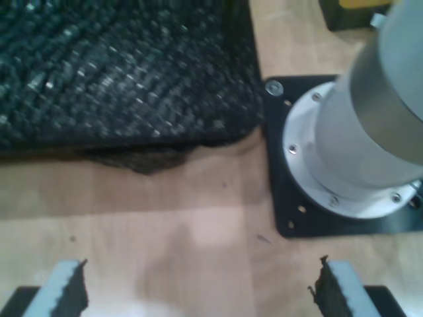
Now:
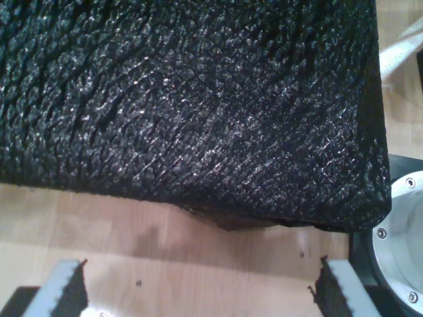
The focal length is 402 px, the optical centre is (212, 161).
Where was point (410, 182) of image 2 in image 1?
[317, 97]
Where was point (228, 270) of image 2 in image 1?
[156, 212]
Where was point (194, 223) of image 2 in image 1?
[117, 176]
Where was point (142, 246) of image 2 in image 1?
[71, 206]
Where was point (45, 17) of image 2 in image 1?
out of view
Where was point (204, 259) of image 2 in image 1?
[132, 206]
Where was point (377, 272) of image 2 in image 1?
[296, 185]
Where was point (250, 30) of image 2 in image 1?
out of view
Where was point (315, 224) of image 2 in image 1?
[199, 143]
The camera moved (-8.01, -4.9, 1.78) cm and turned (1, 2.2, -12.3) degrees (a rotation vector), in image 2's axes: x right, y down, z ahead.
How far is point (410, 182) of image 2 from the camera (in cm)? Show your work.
Match in image 1: (317, 97)
Lens distortion: small
Corrected for the turn = (317, 97) rotated by (-1, -2.2, 12.3) degrees = (311, 127)
Shift in x = 311 - 410 = -99 px
Pixels from centre = 311 - 212 = 99 px
Depth = (focal length × move right - pixels from centre × move ahead) / shift = (402 × (-8.01) - 99 × 1.78) / (-99) = (-3220.02 - 176.22) / (-99) = -3396.24 / (-99) = 34.3 cm
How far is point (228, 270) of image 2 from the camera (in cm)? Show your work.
Match in image 1: (156, 212)
Lens distortion: small
Corrected for the turn = (156, 212) rotated by (-1, -2.2, 12.3) degrees = (130, 205)
Shift in x = 130 - 228 = -98 px
Pixels from centre = 130 - 212 = -82 px
Depth = (focal length × move right - pixels from centre × move ahead) / shift = (402 × (-8.01) - (-82) × 1.78) / (-98) = (-3220.02 - (-145.96)) / (-98) = -3074.06 / (-98) = 31.4 cm
